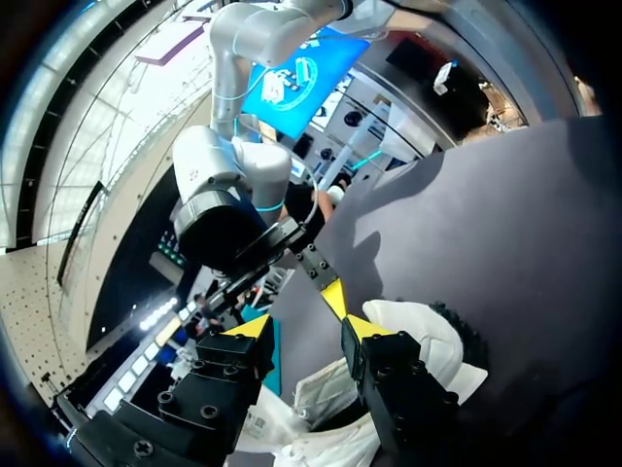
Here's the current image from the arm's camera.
pixel (265, 100) vs pixel (289, 382), which is further away pixel (265, 100)
whats closer to the camera pixel (368, 144) or pixel (277, 109) pixel (277, 109)
Does the camera see pixel (209, 263) at a greater distance than pixel (342, 131)? Reply YES or NO. NO
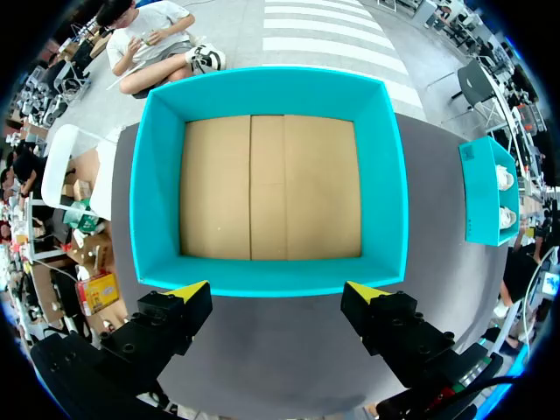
pixel (384, 165) vs pixel (315, 189), which is further away pixel (315, 189)
whats closer to the camera pixel (371, 262) or pixel (342, 61) pixel (371, 262)
Does the camera see pixel (401, 259) at a greater distance than pixel (324, 325)? Reply YES or NO. NO
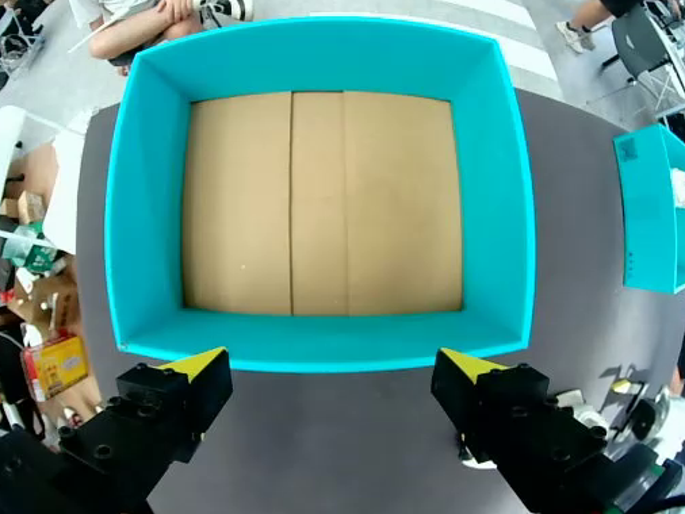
pixel (232, 300) vs pixel (213, 56), which is further away pixel (232, 300)
whats closer to the camera pixel (127, 310) or pixel (299, 253) pixel (127, 310)
Does the camera see pixel (351, 31) at a greater distance than pixel (559, 236)? Reply YES or NO. NO
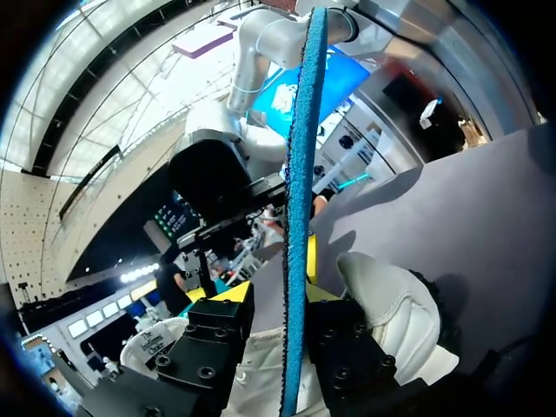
pixel (152, 199) vs pixel (321, 287), which is further away pixel (152, 199)
whats closer to the camera pixel (139, 218) or pixel (326, 304) pixel (326, 304)
Does the camera see pixel (215, 331) at a greater distance than pixel (144, 326)? Reply YES or NO. NO
